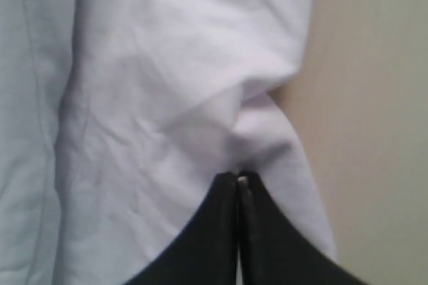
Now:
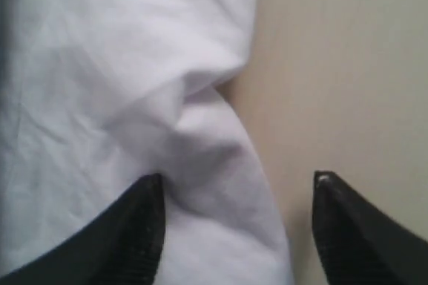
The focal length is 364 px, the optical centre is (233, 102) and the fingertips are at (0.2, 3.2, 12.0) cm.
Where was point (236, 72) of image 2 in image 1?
[289, 79]
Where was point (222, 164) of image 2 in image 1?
[272, 165]
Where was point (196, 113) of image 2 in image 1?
[251, 116]
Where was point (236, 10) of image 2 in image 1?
[292, 21]
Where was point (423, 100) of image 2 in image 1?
out of view
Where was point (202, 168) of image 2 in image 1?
[253, 169]
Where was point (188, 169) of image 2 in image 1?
[241, 168]
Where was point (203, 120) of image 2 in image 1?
[257, 123]
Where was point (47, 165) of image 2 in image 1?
[109, 165]
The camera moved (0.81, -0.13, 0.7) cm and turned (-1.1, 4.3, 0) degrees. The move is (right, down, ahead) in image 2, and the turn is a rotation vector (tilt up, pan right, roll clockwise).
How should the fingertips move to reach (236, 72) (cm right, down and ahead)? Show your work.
Match in image 1: (289, 79)
Lens distortion: small
Without the rotation = (289, 79) rotated by (1.1, -4.3, 0) degrees = (261, 72)
Parallax in x = 261 − 236 = 25 px
Pixels from centre = 261 − 233 = 28 px
Depth = (focal length × move right − pixels from centre × move ahead) / parallax = (364 × 0.81 − 28 × 0.7) / 25 = (294.84 − 19.6) / 25 = 275.24 / 25 = 11.0 cm
Right of the camera = (x − centre x) × depth / focal length = (236 − 233) × 11.0 / 364 = 0.1 cm
Down from the camera = (y − centre y) × depth / focal length = (72 − 102) × 11.0 / 364 = -0.9 cm
From the fingertips = (right, down, depth) − fingertips = (0.1, -0.9, 11.0) − (0.2, 3.2, 12.0) = (-0.1, -4.1, -1.0) cm
Between the fingers? no
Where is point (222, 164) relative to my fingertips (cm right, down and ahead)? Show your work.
Match in image 1: (272, 165)
Lens distortion: small
Without the rotation = (272, 165) rotated by (1.1, -4.3, 0) degrees = (244, 158)
Parallax in x = 244 − 222 = 22 px
Pixels from centre = 244 − 233 = 11 px
Depth = (focal length × move right − pixels from centre × move ahead) / parallax = (364 × 0.81 − 11 × 0.7) / 22 = (294.84 − 7.7) / 22 = 287.14 / 22 = 13.1 cm
Right of the camera = (x − centre x) × depth / focal length = (222 − 233) × 13.1 / 364 = -0.4 cm
Down from the camera = (y − centre y) × depth / focal length = (164 − 102) × 13.1 / 364 = 2.2 cm
From the fingertips = (right, down, depth) − fingertips = (-0.4, 2.2, 13.1) − (0.2, 3.2, 12.0) = (-0.6, -1.0, 1.1) cm
Between the fingers? maybe
